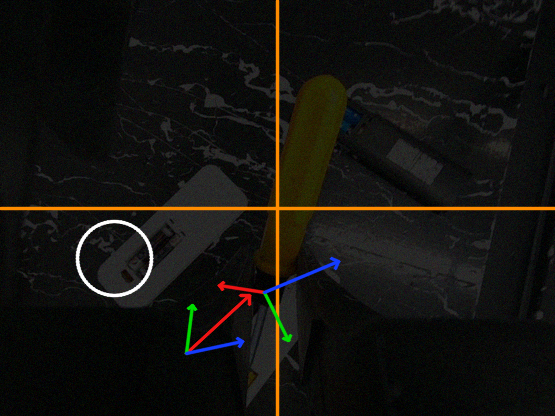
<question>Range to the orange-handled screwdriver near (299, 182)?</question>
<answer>11.7 centimetres</answer>
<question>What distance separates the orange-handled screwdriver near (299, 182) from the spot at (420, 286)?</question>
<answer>19.3 centimetres</answer>
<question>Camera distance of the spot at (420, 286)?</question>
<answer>26.4 centimetres</answer>
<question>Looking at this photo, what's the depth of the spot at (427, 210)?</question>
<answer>27.3 centimetres</answer>
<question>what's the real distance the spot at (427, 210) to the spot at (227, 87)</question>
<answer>20.2 centimetres</answer>
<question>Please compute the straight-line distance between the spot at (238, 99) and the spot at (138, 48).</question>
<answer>11.1 centimetres</answer>
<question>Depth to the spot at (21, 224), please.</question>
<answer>29.8 centimetres</answer>
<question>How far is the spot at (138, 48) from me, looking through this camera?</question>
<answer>31.6 centimetres</answer>
